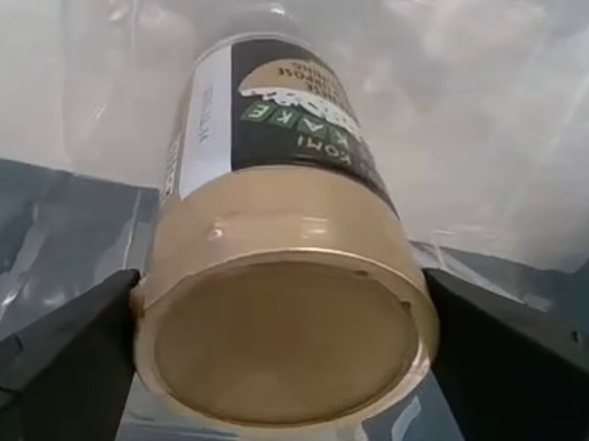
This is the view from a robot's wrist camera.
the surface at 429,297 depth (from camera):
9.4 cm
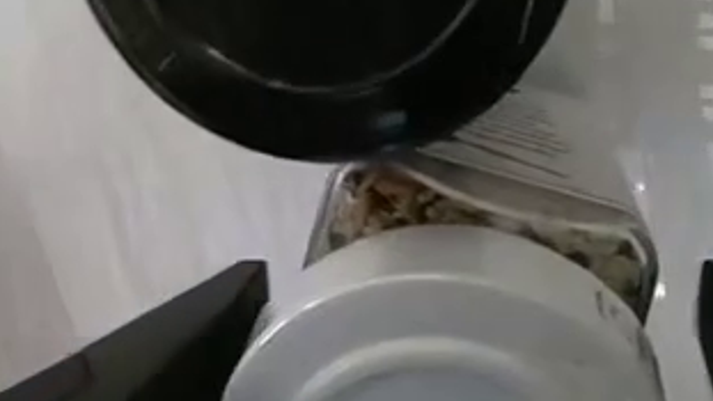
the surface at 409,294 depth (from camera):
6.9 cm
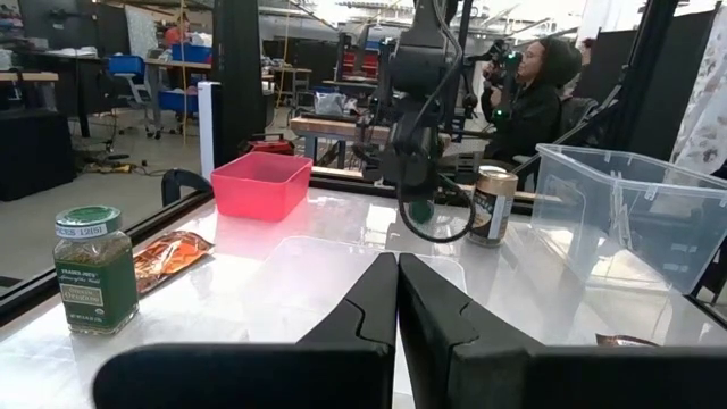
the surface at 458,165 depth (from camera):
56.1 cm
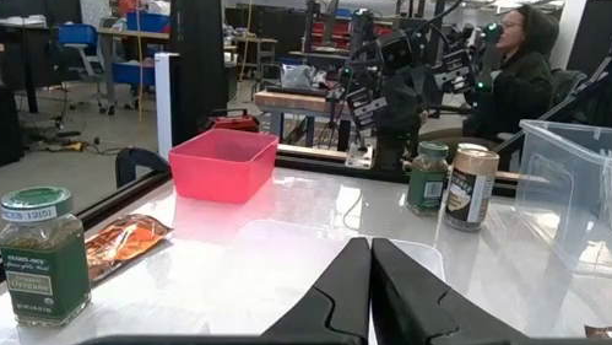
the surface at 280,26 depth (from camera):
429.2 cm
